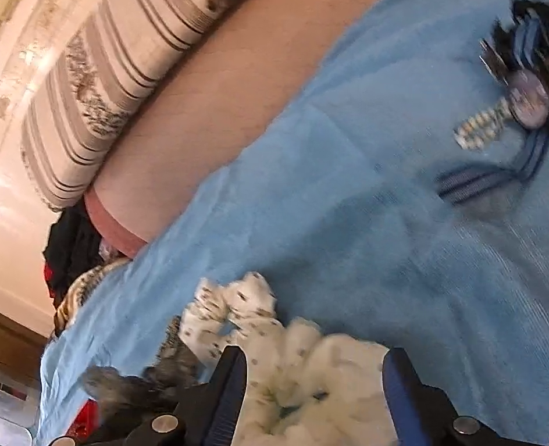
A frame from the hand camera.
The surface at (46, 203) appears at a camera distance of 25.6 inches.
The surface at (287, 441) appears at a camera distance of 6.1 inches.
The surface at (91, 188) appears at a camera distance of 27.1 inches.
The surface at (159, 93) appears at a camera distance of 22.2 inches.
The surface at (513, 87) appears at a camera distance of 7.0 inches.
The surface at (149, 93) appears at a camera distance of 22.1 inches.
